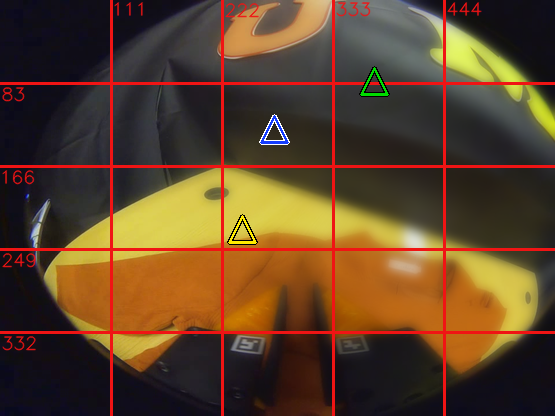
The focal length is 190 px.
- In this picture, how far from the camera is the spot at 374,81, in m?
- 0.195 m.
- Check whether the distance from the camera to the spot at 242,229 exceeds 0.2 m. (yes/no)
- Yes.
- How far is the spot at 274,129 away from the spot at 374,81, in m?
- 0.224 m.
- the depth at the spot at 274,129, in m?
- 0.356 m.
